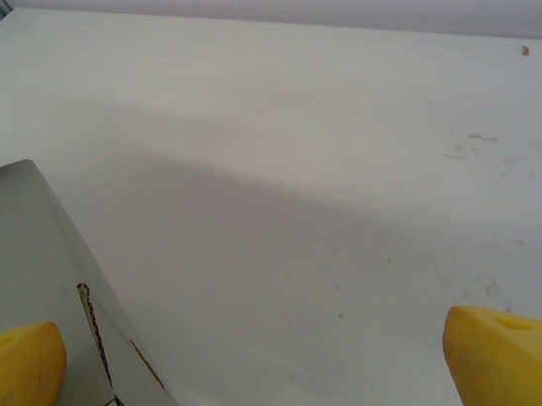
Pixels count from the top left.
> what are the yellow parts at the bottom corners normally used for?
Gripping and picking up objects
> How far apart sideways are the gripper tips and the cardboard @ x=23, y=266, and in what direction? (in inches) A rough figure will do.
Left: 3 inches
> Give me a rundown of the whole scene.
A mostly empty white surface with a few scuffs and specks, and a soft shadow falling across it. A pale grey cardboard-like piece with torn slits sits at the lower left. Yellow gripper fingers poke in at the bottom left and right corners.
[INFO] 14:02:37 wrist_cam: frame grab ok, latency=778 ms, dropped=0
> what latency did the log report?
778 ms
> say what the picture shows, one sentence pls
A wrist-camera view of a scuffed white surface, with a grey cardboard-like piece at the lower left and a yellow gripper finger on each side.
